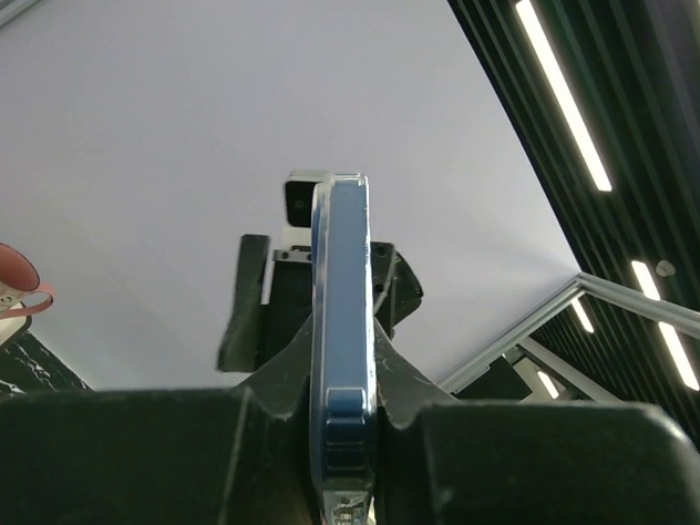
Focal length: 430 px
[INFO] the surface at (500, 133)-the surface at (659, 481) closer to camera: The surface at (659, 481)
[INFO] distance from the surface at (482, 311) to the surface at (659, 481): 97.3 cm
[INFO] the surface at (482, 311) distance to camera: 96.0 cm
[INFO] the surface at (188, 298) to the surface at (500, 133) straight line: 69.6 cm
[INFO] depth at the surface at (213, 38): 73.6 cm
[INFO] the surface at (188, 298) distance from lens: 83.6 cm
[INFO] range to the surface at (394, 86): 80.6 cm
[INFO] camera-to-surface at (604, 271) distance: 316.8 cm
